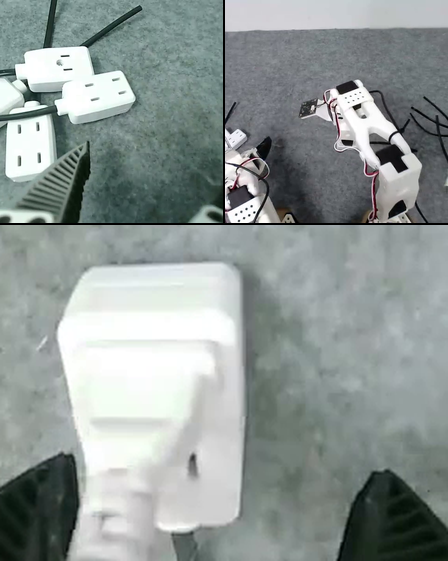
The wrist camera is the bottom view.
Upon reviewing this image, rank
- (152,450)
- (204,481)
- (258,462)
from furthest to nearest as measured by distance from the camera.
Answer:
(258,462) > (204,481) > (152,450)

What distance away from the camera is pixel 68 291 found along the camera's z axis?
0.440ft

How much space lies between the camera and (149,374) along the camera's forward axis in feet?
0.379

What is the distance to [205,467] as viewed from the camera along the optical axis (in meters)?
0.130

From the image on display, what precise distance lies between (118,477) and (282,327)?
45 millimetres

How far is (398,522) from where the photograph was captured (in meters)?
0.116

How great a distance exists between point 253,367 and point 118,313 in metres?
0.034

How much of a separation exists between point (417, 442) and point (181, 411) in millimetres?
55

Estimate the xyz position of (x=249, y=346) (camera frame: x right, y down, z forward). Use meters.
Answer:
(0.005, -0.009, 0.137)

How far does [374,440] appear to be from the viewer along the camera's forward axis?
0.146 m

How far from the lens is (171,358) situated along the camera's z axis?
11.6 centimetres

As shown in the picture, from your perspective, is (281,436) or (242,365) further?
(281,436)

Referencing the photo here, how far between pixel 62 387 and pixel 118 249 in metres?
0.035

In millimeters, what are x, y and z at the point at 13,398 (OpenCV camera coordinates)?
(-46, 1, 150)

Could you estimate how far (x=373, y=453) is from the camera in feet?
0.486

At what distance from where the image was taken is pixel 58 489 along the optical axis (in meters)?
0.117

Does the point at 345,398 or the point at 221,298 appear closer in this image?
the point at 221,298

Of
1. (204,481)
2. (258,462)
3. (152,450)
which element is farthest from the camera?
(258,462)

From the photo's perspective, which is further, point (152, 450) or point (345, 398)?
point (345, 398)

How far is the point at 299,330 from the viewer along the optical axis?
0.441 feet

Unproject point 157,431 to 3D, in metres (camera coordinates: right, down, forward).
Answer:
(-0.011, 0.006, 0.112)
